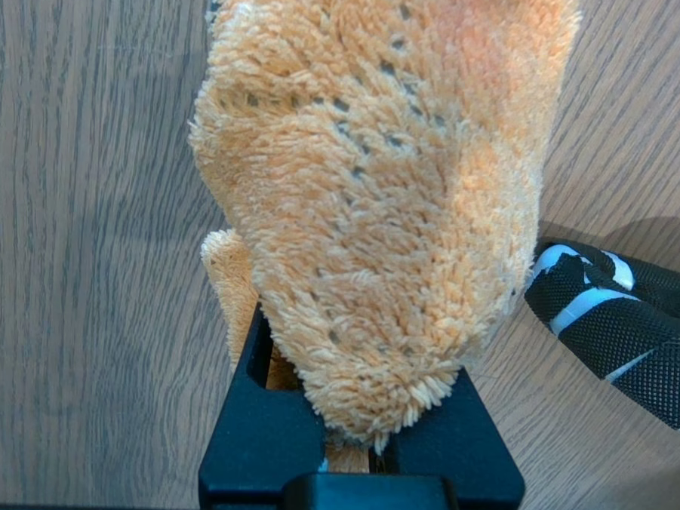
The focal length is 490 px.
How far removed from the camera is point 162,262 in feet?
0.865

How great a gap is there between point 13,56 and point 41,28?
20 millimetres

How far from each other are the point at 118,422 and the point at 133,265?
5.14 inches

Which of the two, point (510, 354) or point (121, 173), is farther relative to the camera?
point (510, 354)

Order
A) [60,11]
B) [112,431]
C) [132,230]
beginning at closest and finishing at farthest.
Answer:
[60,11] < [132,230] < [112,431]

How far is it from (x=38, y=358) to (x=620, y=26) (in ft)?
1.175

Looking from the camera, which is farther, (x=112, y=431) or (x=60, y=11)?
(x=112, y=431)

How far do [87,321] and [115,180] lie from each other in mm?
96

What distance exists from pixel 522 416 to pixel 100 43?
0.335m

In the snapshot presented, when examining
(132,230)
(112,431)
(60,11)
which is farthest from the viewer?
(112,431)

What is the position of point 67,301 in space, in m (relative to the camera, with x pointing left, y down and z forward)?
(0.160, 0.027, 0.271)

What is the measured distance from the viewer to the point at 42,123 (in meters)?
0.221

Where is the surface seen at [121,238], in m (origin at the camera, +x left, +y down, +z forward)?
(0.119, -0.009, 0.255)

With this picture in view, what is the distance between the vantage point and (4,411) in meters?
0.310

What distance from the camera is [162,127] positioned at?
227 mm

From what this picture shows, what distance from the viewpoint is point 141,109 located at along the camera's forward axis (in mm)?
222

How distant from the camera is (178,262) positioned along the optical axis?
264mm

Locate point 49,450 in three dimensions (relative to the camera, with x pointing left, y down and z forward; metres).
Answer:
(0.210, 0.141, 0.331)

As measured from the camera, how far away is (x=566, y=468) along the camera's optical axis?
36.7 centimetres

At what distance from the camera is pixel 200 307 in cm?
28.0

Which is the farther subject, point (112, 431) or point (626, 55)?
point (112, 431)

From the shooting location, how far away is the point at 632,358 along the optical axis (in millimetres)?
198

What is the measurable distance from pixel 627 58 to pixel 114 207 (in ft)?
0.830
